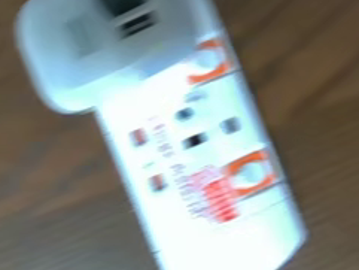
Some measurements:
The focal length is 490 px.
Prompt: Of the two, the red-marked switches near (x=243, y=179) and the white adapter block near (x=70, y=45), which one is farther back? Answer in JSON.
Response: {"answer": "red-marked switches"}

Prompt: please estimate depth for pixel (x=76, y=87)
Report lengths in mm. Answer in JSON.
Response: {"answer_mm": 184}

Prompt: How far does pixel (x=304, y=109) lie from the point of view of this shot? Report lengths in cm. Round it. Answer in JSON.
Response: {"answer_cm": 25}

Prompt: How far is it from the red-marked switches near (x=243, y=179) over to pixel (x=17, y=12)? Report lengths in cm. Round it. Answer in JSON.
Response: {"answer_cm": 14}

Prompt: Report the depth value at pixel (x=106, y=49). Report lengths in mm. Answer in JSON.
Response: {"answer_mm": 183}

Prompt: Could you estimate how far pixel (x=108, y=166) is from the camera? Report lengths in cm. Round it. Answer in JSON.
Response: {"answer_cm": 24}

